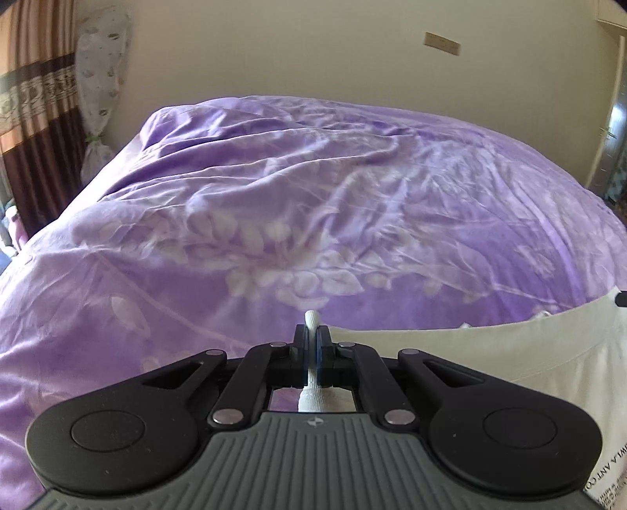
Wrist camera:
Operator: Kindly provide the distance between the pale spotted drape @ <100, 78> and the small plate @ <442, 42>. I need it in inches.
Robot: 78.3 inches.
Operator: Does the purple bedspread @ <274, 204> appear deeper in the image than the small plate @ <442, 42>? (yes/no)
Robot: No.
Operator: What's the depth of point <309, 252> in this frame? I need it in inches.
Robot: 12.6 inches.
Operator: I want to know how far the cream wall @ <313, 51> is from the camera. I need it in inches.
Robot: 51.5 inches.
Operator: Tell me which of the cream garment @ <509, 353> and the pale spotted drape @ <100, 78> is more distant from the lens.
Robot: The pale spotted drape.
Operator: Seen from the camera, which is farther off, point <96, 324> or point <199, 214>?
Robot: Point <199, 214>.
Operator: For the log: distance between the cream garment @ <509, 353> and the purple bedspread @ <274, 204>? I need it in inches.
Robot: 12.2 inches.
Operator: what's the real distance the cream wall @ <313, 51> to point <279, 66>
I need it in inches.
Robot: 8.3 inches.
